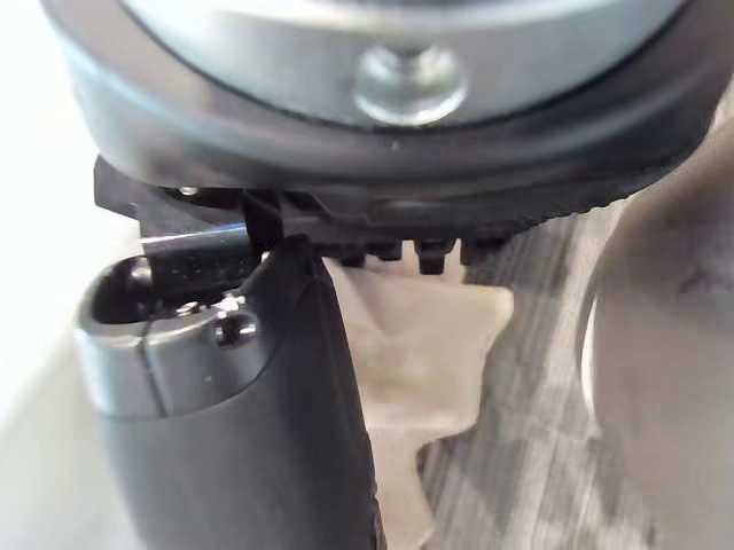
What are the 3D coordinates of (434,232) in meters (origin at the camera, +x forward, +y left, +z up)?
(0.079, -0.014, 0.011)

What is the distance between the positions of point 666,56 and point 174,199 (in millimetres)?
78

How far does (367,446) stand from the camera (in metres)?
0.088

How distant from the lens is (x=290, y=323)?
0.061 meters

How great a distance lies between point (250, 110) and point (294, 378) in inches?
1.70

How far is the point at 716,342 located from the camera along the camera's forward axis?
126mm

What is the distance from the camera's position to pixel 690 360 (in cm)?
13.6

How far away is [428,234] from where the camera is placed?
0.080 m

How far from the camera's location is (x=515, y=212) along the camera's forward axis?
2.58 inches

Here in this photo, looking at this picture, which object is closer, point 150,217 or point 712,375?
point 150,217

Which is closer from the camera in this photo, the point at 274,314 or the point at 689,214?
the point at 274,314

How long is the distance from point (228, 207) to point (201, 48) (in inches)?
1.00

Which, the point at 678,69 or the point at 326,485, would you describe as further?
the point at 326,485

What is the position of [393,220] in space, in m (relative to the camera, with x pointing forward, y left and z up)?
(0.068, -0.004, 0.012)

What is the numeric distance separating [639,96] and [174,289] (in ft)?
0.261

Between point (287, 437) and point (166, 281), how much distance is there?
0.116ft

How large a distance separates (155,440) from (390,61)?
0.064 m

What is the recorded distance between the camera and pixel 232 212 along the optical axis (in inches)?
2.44

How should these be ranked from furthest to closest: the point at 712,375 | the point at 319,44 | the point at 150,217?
the point at 712,375
the point at 150,217
the point at 319,44

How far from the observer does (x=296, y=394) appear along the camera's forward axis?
0.062 m

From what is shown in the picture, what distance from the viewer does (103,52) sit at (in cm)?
4.5

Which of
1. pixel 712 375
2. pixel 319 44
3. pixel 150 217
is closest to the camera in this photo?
pixel 319 44

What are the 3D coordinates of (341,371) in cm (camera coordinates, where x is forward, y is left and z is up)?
(7.6, 0.7, -2.0)
